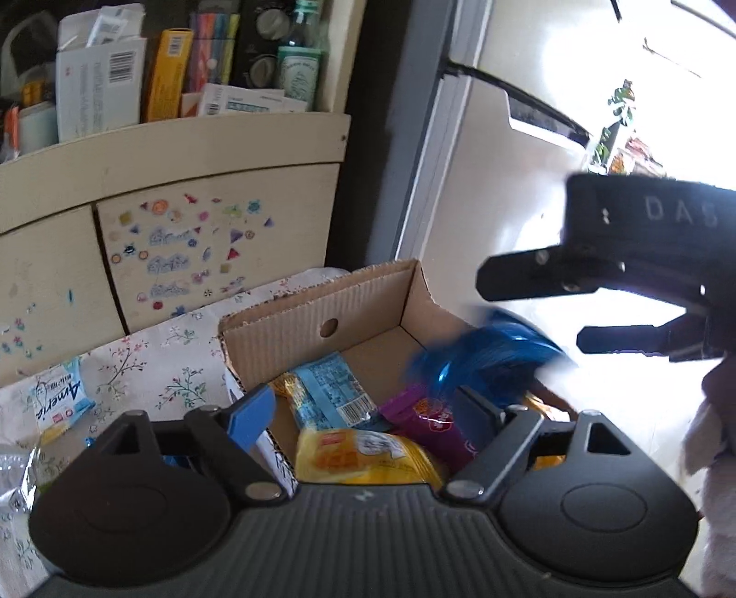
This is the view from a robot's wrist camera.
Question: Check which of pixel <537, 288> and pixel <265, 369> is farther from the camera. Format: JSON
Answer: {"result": "pixel <265, 369>"}

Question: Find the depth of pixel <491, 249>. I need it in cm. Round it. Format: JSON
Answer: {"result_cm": 52}

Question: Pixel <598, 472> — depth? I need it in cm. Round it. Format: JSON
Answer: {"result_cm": 5}

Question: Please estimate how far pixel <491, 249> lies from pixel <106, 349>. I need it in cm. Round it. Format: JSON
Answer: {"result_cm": 55}

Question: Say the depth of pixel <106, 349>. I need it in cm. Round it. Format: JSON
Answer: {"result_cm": 28}

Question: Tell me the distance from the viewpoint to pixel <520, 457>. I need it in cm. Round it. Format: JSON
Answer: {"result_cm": 7}

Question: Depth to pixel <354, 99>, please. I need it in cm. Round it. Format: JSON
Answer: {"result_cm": 42}

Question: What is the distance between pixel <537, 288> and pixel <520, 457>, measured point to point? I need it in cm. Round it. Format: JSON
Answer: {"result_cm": 6}

